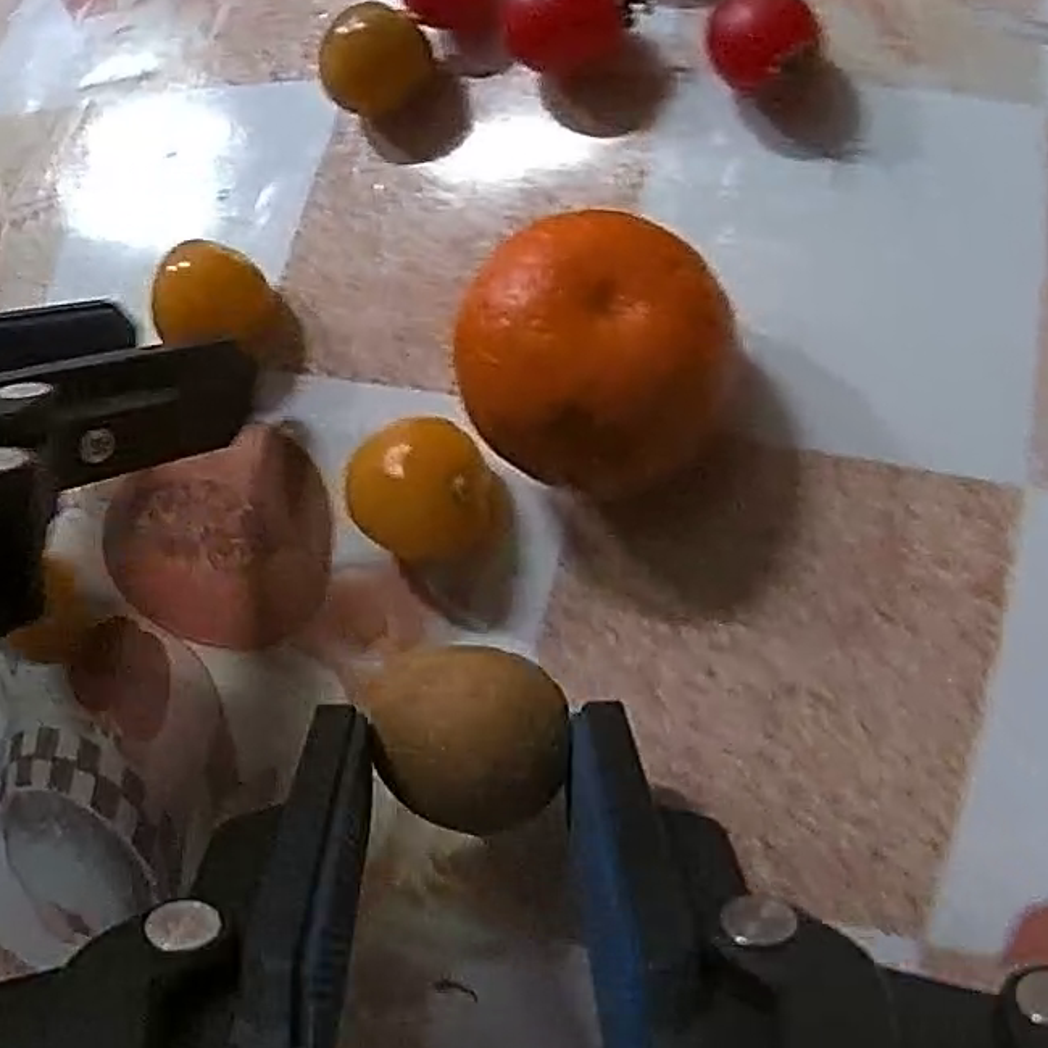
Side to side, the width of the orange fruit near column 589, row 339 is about 0.037 metres.
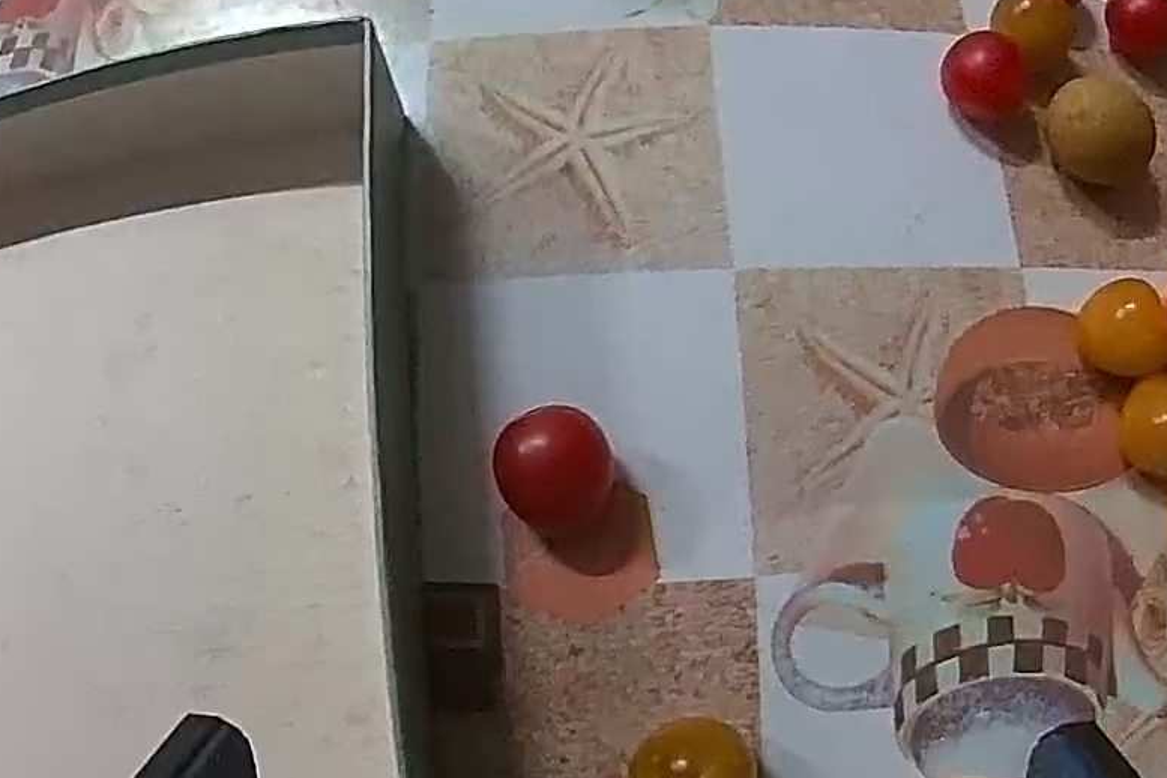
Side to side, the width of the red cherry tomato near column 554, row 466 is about 0.022 metres.
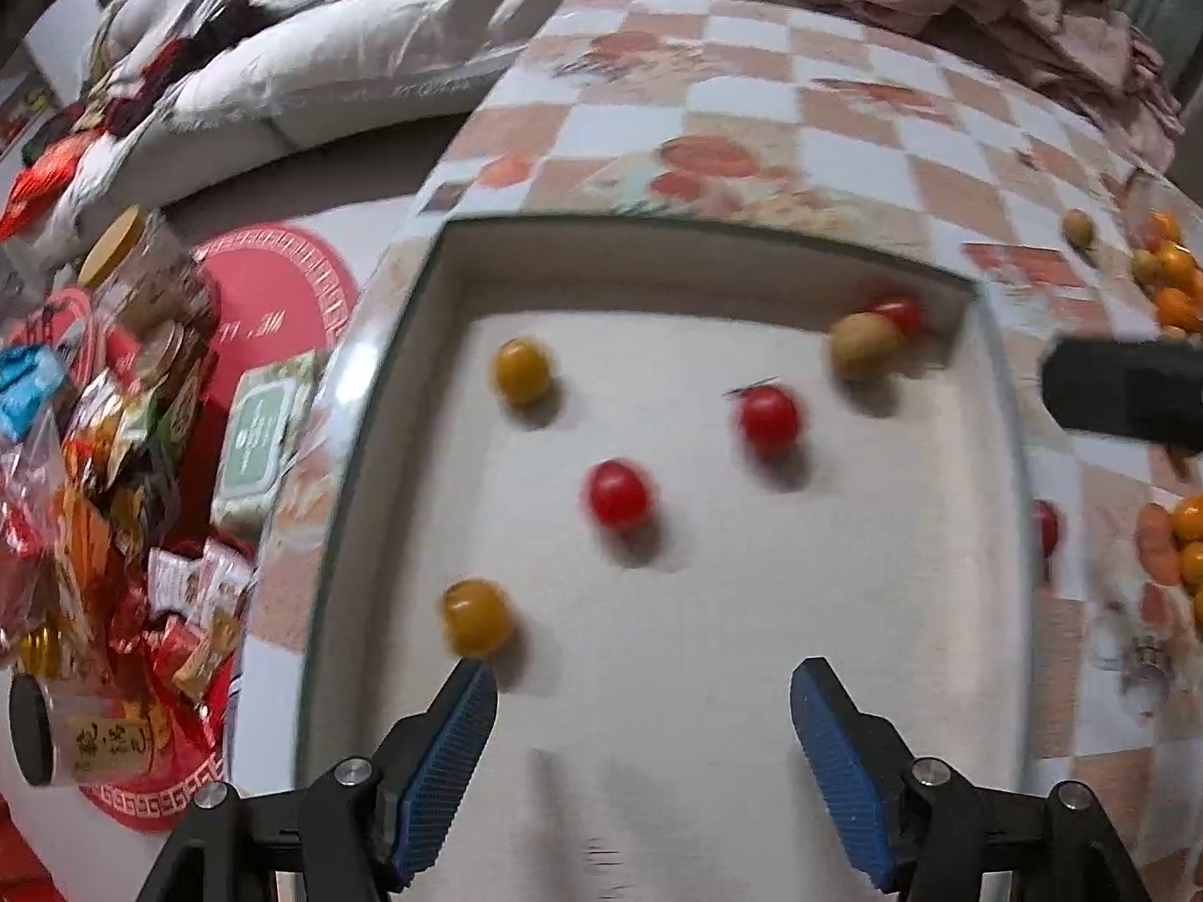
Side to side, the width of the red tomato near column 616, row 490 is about 0.018 metres.
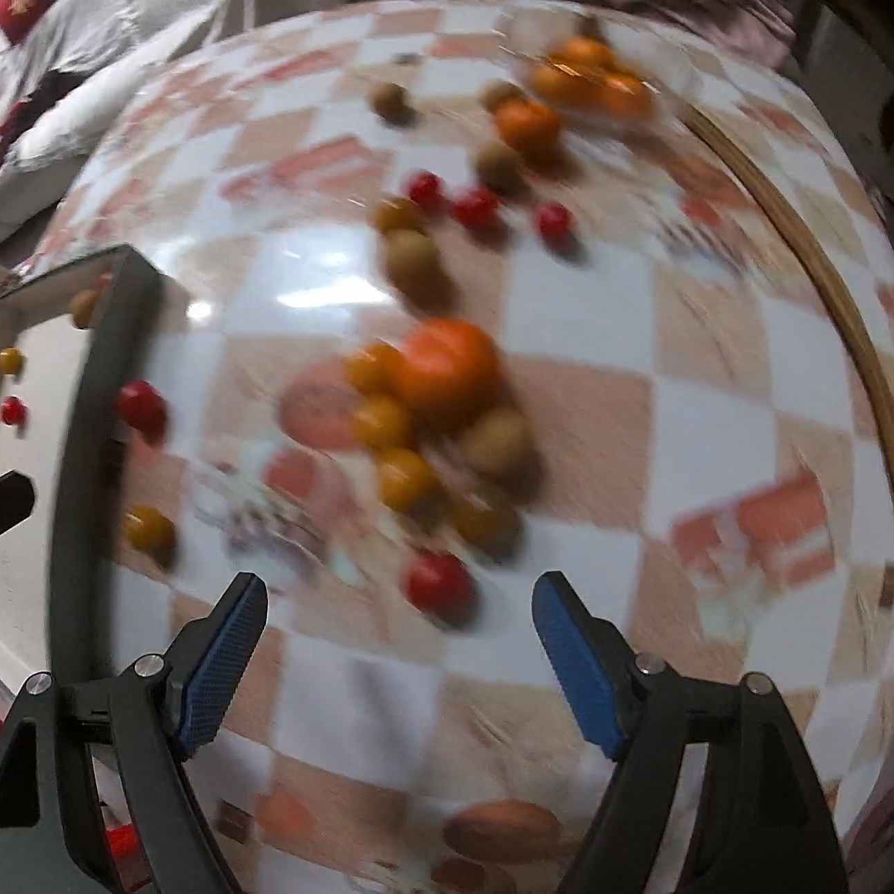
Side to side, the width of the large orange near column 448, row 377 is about 0.036 metres.
